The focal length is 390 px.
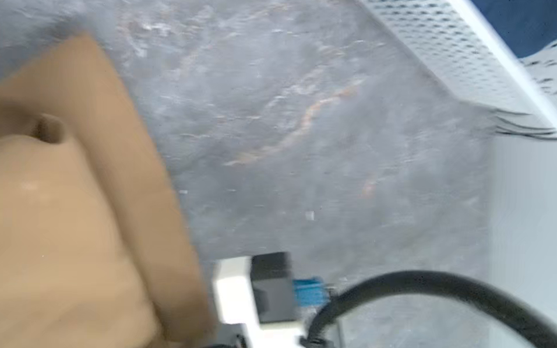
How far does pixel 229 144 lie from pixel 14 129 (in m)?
0.169

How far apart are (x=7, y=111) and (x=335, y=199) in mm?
311

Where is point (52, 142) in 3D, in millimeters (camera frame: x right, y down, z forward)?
(-123, -16, 191)

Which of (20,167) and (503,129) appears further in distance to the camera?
(503,129)

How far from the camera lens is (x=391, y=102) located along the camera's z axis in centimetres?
46.4

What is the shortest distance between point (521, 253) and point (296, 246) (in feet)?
1.220

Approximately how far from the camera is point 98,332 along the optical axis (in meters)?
0.234

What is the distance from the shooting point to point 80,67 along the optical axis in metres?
0.223

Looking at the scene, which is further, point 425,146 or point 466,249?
point 466,249

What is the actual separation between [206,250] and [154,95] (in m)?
0.126

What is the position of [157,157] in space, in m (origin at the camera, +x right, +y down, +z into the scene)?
(-0.087, -0.011, 0.269)

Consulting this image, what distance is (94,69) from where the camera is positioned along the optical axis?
229mm

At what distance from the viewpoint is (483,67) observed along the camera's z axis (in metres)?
0.418

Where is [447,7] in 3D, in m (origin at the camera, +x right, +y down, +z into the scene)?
(0.123, -0.122, 0.346)

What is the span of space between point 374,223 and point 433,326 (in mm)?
182

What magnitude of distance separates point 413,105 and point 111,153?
14.06 inches

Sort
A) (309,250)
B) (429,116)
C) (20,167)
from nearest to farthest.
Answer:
(20,167) → (309,250) → (429,116)

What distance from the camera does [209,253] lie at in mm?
325

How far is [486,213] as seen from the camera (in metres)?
0.629

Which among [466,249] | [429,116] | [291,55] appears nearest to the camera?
[291,55]

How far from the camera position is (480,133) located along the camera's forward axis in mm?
598

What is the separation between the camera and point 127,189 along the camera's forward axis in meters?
0.257

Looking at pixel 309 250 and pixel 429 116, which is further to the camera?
pixel 429 116
